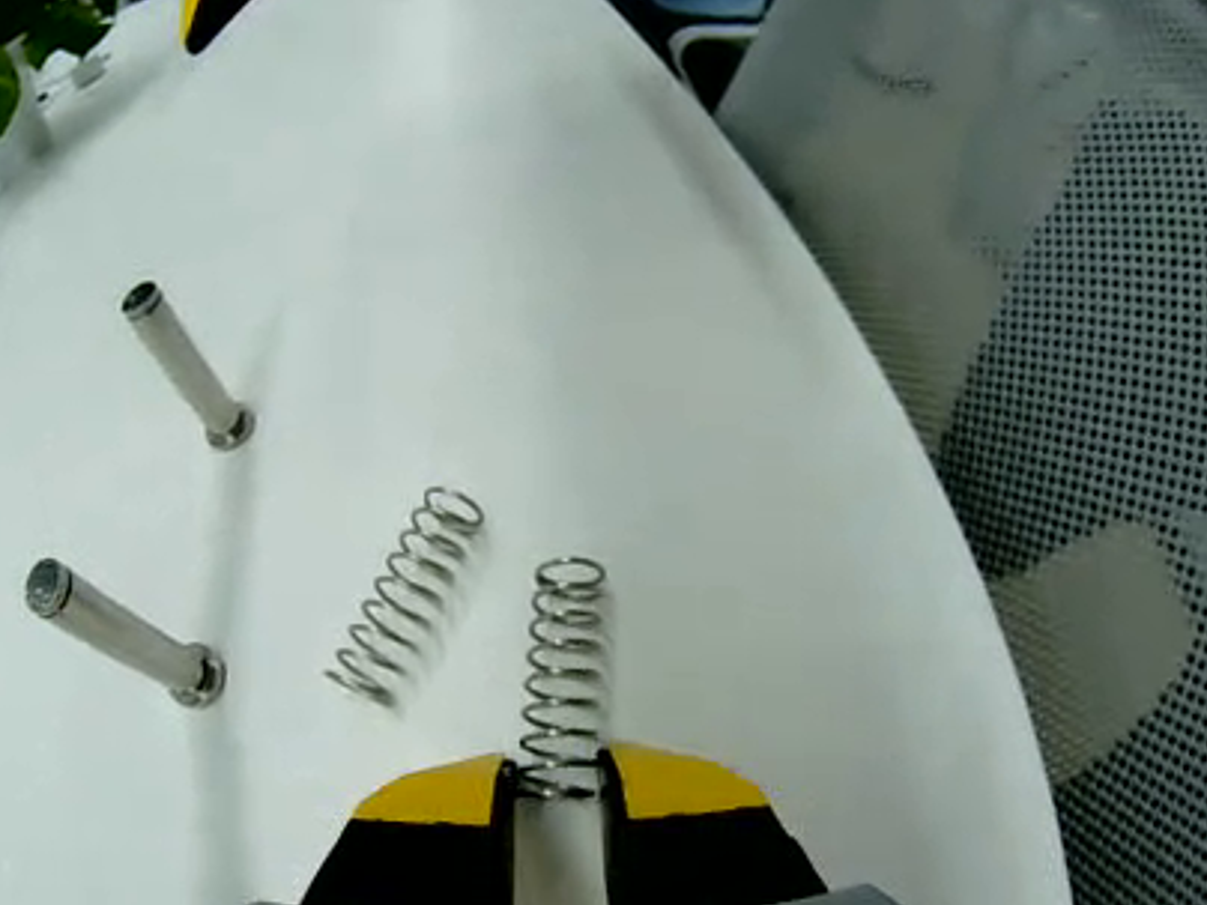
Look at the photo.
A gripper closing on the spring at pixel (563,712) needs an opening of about 1.6 cm.
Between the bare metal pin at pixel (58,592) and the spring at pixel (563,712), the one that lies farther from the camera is the spring.
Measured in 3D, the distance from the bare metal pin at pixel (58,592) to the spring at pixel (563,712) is 10.7 cm.
